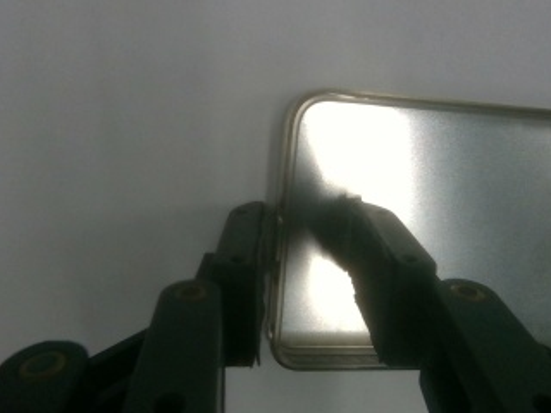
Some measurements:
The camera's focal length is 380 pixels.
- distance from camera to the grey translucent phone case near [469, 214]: 5 in
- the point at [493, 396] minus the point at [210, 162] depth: -2 in
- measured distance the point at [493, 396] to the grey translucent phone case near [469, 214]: 3 in
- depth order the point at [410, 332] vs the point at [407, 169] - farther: The point at [407, 169]
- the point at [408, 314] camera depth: 3 in
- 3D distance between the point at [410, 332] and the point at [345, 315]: 2 in
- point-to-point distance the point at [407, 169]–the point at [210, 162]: 2 in
